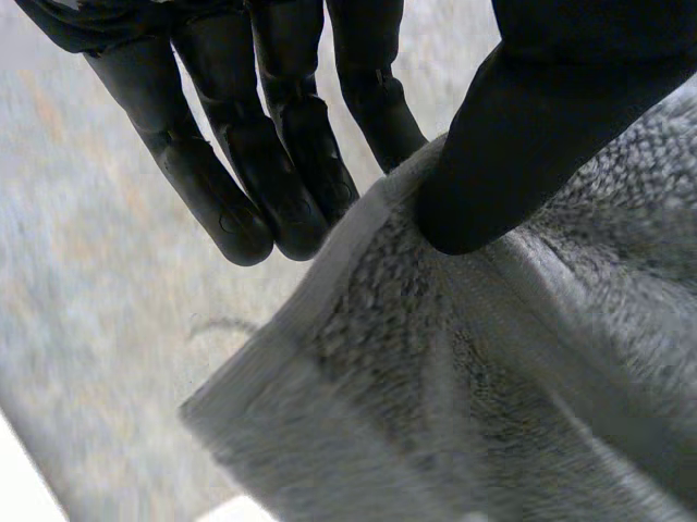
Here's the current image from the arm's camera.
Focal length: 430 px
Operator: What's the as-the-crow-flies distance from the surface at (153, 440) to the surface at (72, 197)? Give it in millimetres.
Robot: It comes to 346 millimetres.
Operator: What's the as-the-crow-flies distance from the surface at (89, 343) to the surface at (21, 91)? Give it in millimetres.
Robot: It comes to 335 millimetres.
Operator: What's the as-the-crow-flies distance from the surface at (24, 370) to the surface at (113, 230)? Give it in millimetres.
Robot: It comes to 212 millimetres.
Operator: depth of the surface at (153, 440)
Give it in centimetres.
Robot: It's roughly 58.3 centimetres from the lens.
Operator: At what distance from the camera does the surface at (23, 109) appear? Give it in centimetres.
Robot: About 54.2 centimetres from the camera.
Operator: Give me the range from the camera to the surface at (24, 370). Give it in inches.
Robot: Roughly 21.6 inches from the viewpoint.
